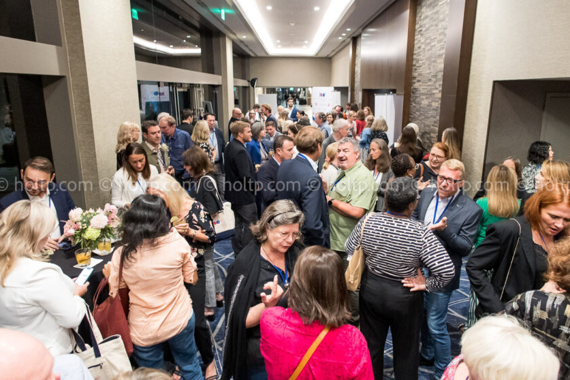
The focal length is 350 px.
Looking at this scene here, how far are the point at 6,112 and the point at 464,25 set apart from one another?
5768mm

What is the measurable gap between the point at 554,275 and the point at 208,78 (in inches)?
414

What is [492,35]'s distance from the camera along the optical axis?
4.44 m

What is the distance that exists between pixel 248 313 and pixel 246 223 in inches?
97.3

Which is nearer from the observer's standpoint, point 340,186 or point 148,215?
point 148,215

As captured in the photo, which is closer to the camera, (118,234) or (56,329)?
(56,329)

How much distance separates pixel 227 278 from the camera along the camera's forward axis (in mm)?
1927

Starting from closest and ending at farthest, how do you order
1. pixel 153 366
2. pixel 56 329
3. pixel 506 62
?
1. pixel 56 329
2. pixel 153 366
3. pixel 506 62

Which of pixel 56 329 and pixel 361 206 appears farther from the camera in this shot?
pixel 361 206

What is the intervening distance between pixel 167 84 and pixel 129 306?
21.4ft

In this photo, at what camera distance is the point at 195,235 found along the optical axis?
2.69 metres

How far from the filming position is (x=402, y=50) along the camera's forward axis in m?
7.63

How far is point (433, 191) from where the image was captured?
2.75 m

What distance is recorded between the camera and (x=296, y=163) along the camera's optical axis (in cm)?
311

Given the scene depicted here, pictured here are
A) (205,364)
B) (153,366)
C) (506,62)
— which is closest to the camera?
(153,366)

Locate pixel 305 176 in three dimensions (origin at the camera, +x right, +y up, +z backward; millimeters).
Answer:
(176, 119, -2921)

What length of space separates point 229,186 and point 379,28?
766 cm

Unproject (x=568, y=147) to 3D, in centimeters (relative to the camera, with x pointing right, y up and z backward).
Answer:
(388, 58, -456)

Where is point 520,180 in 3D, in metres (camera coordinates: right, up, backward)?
(2.43, 0.10, -3.47)

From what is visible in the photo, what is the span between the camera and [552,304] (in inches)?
53.3

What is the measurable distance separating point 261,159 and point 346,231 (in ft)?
11.8

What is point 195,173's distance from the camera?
324 centimetres

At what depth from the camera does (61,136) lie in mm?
4259
